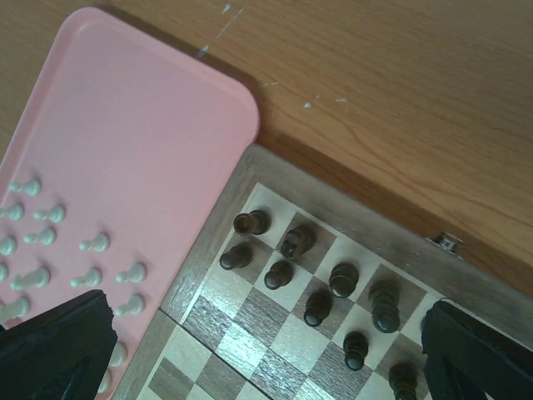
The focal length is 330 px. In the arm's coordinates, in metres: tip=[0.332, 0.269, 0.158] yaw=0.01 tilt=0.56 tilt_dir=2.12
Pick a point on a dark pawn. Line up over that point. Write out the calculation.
Dark pawn: pixel (356, 343)
Going straight down, the gripper lands at: (328, 257)
Error right in the image ≈ 0.018 m
Error up in the image ≈ -0.048 m
Image right, in the arm's axes = (cos(yaw), sin(yaw)) = (cos(0.01), sin(0.01)) = (1.000, 0.010)
Image up, in the arm's axes = (-sin(yaw), cos(yaw)) = (-0.010, 1.000)
Move = error right * image right + error up * image up = 0.018 * (1.000, 0.010) + (-0.048) * (-0.010, 1.000) = (0.018, -0.048) m
Goal = tip + move = (0.332, 0.269) + (0.018, -0.048) = (0.350, 0.221) m
Length of the move = sqrt(0.018^2 + (-0.048)^2) = 0.051 m
Lined up to begin with (within 0.02 m)? 0.051 >= 0.02, so no
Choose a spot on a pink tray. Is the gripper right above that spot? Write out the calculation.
Pink tray: pixel (134, 133)
Going straight down, the gripper lands at: (328, 257)
Error right in the image ≈ -0.171 m
Error up in the image ≈ 0.095 m
Image right, in the arm's axes = (cos(yaw), sin(yaw)) = (cos(0.01), sin(0.01)) = (1.000, 0.010)
Image up, in the arm's axes = (-sin(yaw), cos(yaw)) = (-0.010, 1.000)
Move = error right * image right + error up * image up = -0.171 * (1.000, 0.010) + 0.095 * (-0.010, 1.000) = (-0.172, 0.093) m
Goal = tip + move = (0.332, 0.269) + (-0.172, 0.093) = (0.160, 0.362) m
Length of the move = sqrt((-0.172)^2 + 0.093^2) = 0.196 m
Lined up (within 0.02 m)? 0.196 >= 0.02, so no
